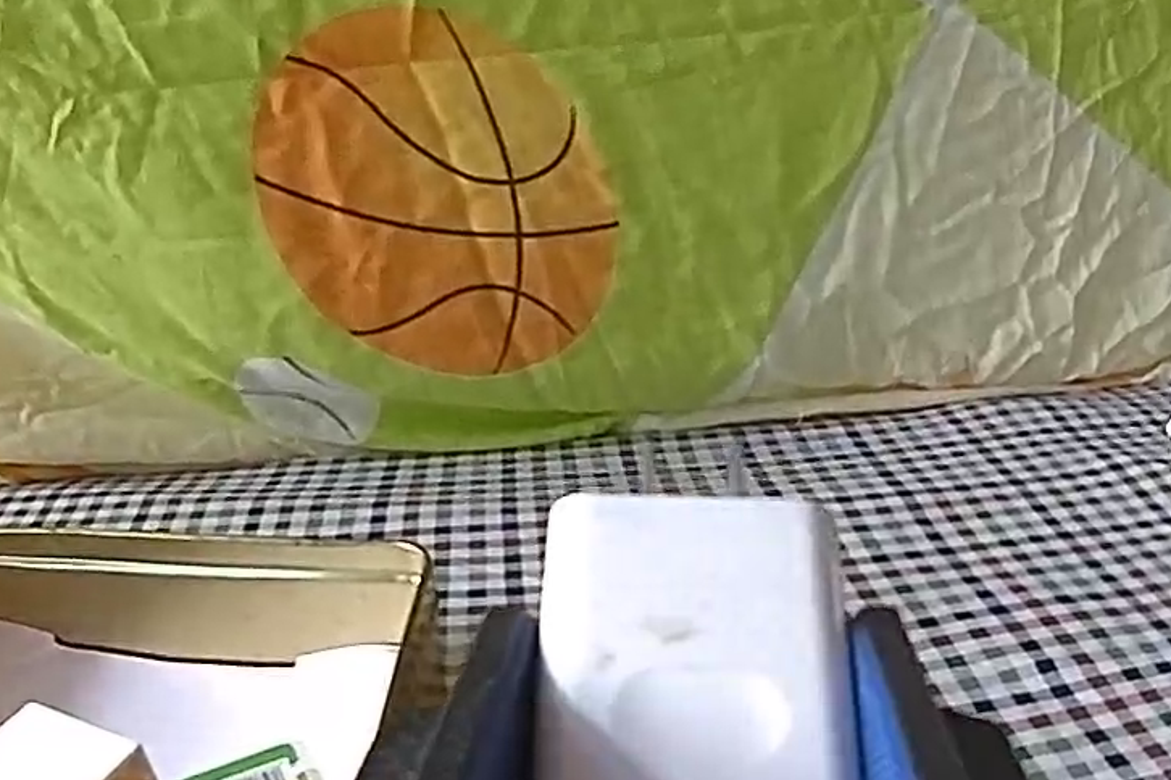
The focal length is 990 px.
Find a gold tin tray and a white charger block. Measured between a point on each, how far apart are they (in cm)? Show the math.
Gold tin tray: pixel (292, 605), depth ≈ 27.5 cm
White charger block: pixel (695, 692), depth ≈ 10.5 cm
Gap across the image ≈ 12.4 cm
Depth gap = 27.5 - 10.5 = 17.0 cm
Distance = sqrt(gap across the image^2 + depth gap^2) = sqrt(12.4^2 + 17.0^2) = 21.0 cm
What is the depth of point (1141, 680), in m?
0.28
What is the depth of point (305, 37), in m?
0.35
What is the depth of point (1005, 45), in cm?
44.8
